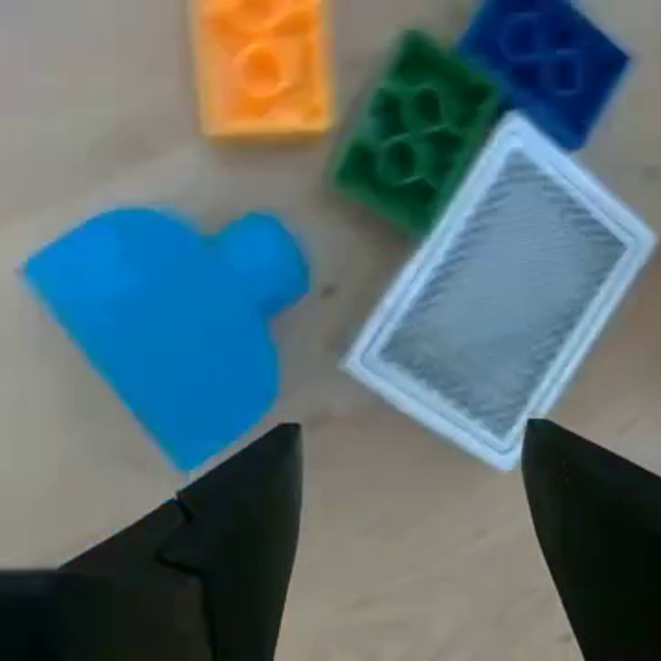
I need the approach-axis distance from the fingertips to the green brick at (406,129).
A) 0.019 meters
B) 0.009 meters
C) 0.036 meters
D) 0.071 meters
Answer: D
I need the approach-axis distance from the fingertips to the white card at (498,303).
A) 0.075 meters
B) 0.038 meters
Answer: A
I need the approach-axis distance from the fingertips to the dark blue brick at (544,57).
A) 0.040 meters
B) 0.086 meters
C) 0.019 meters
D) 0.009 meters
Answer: B
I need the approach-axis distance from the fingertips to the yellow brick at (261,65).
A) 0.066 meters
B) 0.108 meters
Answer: A
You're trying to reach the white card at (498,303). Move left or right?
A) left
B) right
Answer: B
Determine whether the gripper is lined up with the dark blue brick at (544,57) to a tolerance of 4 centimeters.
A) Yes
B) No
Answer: B
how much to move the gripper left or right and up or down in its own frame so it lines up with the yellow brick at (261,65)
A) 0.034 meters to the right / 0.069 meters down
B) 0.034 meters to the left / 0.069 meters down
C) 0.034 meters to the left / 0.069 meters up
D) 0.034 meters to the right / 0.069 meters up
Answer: C
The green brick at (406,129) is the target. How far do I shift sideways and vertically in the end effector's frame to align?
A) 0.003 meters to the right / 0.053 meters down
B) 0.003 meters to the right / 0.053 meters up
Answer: B
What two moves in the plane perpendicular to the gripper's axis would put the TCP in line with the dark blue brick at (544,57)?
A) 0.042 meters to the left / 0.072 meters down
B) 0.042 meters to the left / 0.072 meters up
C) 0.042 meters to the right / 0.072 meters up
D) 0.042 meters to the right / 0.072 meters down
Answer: C
